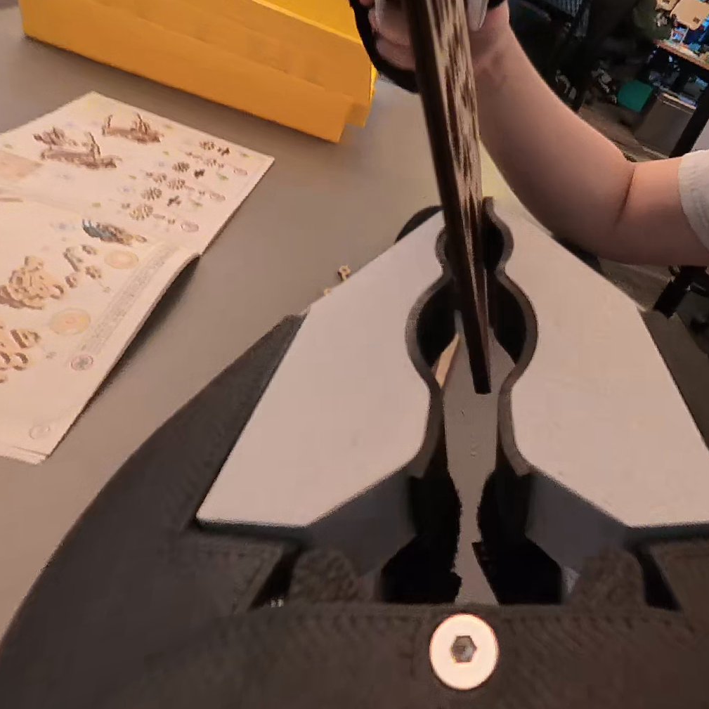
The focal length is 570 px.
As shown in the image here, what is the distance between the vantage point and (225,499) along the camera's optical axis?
76 mm

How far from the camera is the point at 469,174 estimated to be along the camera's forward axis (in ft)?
0.37

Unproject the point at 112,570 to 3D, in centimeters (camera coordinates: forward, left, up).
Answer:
(7.2, 2.4, -2.2)

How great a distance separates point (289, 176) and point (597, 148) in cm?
25.2

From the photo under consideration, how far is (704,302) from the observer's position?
6.940 ft

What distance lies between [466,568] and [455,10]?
230mm

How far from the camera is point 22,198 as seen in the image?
0.34 meters

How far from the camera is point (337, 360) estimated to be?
3.57 inches

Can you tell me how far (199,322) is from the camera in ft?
1.08

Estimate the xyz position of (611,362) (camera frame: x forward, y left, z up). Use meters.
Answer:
(0.080, -0.039, -0.001)

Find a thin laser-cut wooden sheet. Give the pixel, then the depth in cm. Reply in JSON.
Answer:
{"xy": [427, 21], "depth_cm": 6.6}

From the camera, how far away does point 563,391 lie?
0.257ft

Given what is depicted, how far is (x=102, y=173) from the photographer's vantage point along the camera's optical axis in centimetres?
39.1

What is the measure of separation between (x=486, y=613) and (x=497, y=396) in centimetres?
30.1
